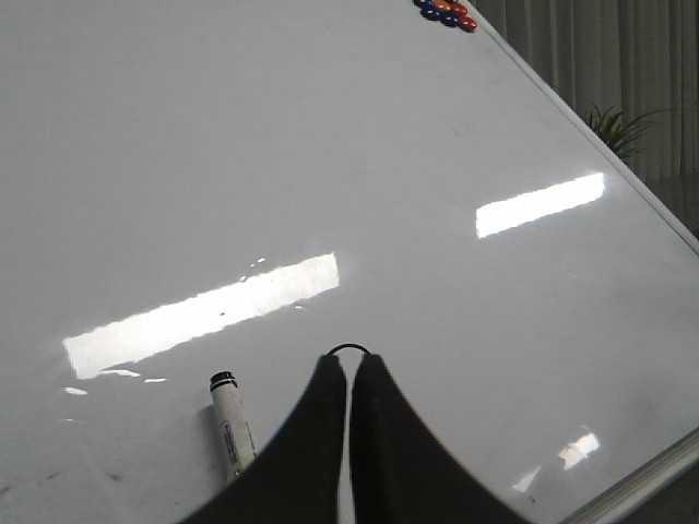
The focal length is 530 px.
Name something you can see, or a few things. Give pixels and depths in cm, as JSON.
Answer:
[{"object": "marker", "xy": [232, 438], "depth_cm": 29.7}]

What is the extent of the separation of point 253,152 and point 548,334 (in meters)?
0.292

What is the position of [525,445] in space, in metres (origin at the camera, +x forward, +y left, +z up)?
(0.379, -0.123, -0.146)

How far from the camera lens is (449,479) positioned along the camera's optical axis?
67 millimetres

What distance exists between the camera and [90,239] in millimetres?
365

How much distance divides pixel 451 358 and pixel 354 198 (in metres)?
0.159

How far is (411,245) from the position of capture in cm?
45.7

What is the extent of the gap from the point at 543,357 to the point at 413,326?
0.112 metres

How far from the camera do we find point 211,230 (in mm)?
400

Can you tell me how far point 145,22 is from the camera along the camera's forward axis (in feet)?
1.700

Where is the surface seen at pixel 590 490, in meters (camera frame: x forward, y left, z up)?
(0.373, -0.166, -0.174)

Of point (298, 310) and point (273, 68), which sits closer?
point (298, 310)

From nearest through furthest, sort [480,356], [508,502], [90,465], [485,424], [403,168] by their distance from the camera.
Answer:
[90,465] < [508,502] < [485,424] < [480,356] < [403,168]

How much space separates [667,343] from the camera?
0.494 meters

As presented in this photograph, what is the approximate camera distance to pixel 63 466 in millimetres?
286

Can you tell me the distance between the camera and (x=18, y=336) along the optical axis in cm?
31.6

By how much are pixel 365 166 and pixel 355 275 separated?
0.123m

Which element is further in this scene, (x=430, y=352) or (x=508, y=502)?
(x=430, y=352)
